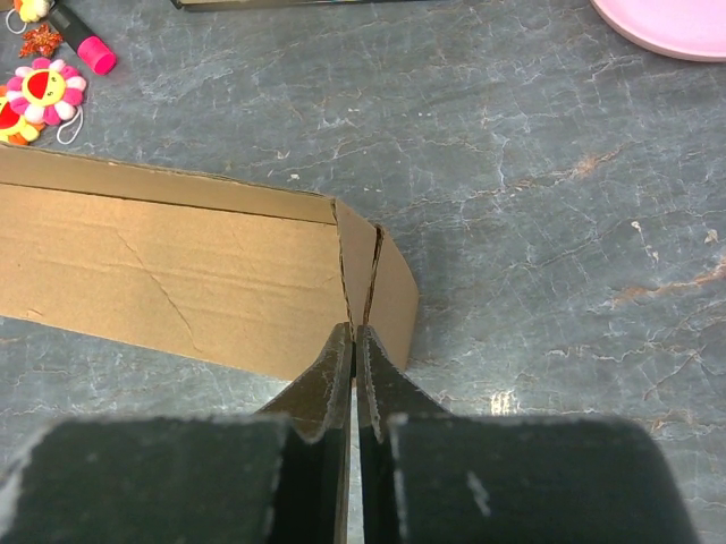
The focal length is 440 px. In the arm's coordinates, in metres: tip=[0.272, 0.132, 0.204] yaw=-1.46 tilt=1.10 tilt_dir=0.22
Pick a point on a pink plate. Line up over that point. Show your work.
Pink plate: pixel (682, 28)
Where the gripper would land: (413, 356)
Error right in the image ≈ 0.210 m
Error up in the image ≈ 0.237 m
Image right, in the arm's axes = (cos(yaw), sin(yaw)) = (cos(-1.46), sin(-1.46)) = (0.111, -0.994)
Image up, in the arm's axes = (-sin(yaw), cos(yaw)) = (0.994, 0.111)
Move = error right · image right + error up · image up = 0.210 · (0.111, -0.994) + 0.237 · (0.994, 0.111) = (0.259, -0.182) m
Target = tip + move = (0.272, 0.132) + (0.259, -0.182) = (0.531, -0.050) m
Length of the move = √(0.259² + (-0.182)²) = 0.317 m
Lined up to begin with (within 0.02 m)? 0.317 ≥ 0.02, so no
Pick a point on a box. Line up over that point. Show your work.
Box: pixel (212, 269)
Where the gripper would land: (413, 356)
Error right in the image ≈ -0.059 m
Error up in the image ≈ 0.029 m
Image right, in the arm's axes = (cos(yaw), sin(yaw)) = (cos(-1.46), sin(-1.46)) = (0.111, -0.994)
Image up, in the arm's axes = (-sin(yaw), cos(yaw)) = (0.994, 0.111)
Move = error right · image right + error up · image up = -0.059 · (0.111, -0.994) + 0.029 · (0.994, 0.111) = (0.022, 0.062) m
Target = tip + move = (0.272, 0.132) + (0.022, 0.062) = (0.294, 0.194) m
Length of the move = √(0.022² + 0.062²) = 0.066 m
Lined up to begin with (within 0.02 m)? 0.066 ≥ 0.02, so no
